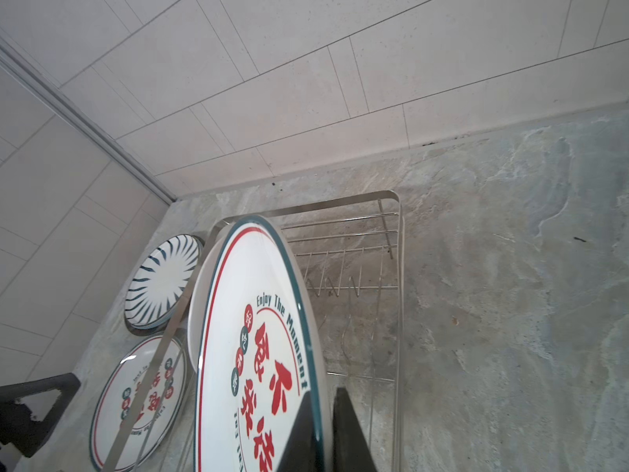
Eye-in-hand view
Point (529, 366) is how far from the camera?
Maybe 264 millimeters.
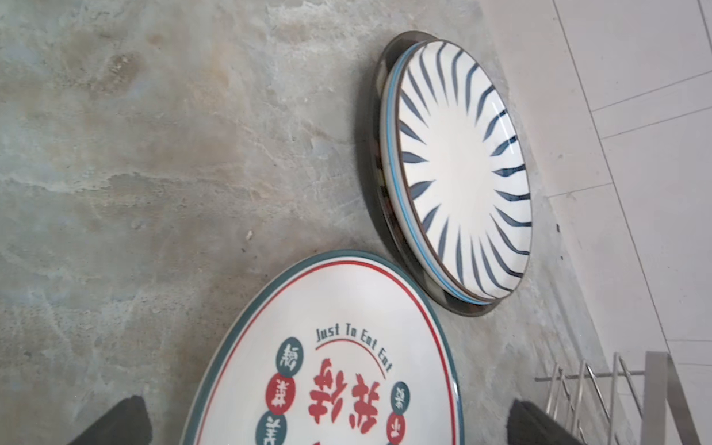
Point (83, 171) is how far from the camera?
Maybe 148 millimeters.
